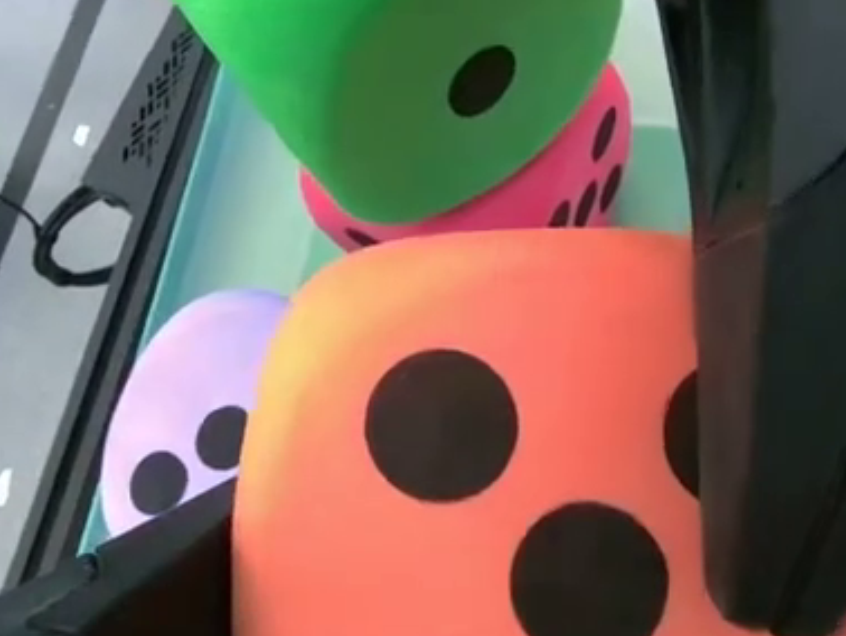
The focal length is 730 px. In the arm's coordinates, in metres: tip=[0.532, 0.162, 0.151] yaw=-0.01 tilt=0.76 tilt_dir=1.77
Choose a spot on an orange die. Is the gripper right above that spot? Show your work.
Orange die: pixel (556, 502)
Spot straight below the gripper: (563, 480)
Gap right in the picture ≈ 0.002 m
Gap up in the picture ≈ -0.009 m
Picture right, in the arm's axes = (cos(yaw), sin(yaw)) = (cos(-0.01), sin(-0.01)) = (1.000, -0.010)
Picture up, in the arm's axes = (-sin(yaw), cos(yaw)) = (0.010, 1.000)
Move = gap right × picture right + gap up × picture up = 0.002 × (1.000, -0.010) + (-0.009) × (0.010, 1.000) = (0.002, -0.009) m
Target = tip + move = (0.532, 0.162) + (0.002, -0.009) = (0.534, 0.153) m
Length of the move = √(0.002² + (-0.009)²) = 0.009 m
Lined up (within 0.02 m)? 0.009 < 0.02, so yes
